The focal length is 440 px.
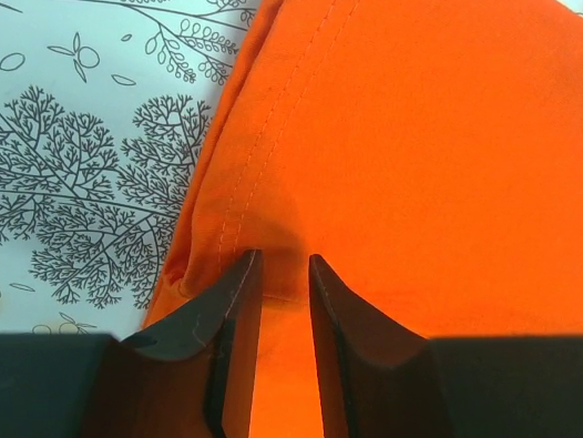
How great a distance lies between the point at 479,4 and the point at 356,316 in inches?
4.09

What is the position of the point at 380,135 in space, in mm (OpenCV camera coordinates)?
(30, -28, 144)

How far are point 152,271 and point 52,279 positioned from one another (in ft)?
0.109

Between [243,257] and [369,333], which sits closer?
[369,333]

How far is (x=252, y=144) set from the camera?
13.4cm

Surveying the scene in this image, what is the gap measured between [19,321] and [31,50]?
3.67 inches

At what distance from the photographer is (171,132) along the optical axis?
13.4 cm

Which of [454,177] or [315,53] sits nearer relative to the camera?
[315,53]

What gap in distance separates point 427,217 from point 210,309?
0.100 meters

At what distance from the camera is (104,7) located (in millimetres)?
115

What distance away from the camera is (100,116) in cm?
12.8

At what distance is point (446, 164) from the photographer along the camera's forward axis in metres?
0.155

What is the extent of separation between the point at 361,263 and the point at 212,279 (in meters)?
0.057

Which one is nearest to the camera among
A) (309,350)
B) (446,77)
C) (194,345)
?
(194,345)

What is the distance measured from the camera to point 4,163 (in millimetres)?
128

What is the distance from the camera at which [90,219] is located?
141 millimetres

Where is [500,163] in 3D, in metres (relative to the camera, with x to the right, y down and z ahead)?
(0.077, -0.020, 0.160)

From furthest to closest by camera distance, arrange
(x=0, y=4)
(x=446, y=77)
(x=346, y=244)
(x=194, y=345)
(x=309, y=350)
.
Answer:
(x=309, y=350) > (x=346, y=244) > (x=446, y=77) > (x=0, y=4) > (x=194, y=345)

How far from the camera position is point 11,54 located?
0.116 m

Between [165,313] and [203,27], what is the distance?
9.7 centimetres

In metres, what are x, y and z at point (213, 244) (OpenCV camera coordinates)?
(-0.026, 0.009, 0.146)

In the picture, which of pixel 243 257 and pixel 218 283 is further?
pixel 243 257

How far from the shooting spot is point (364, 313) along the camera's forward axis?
9.2 cm
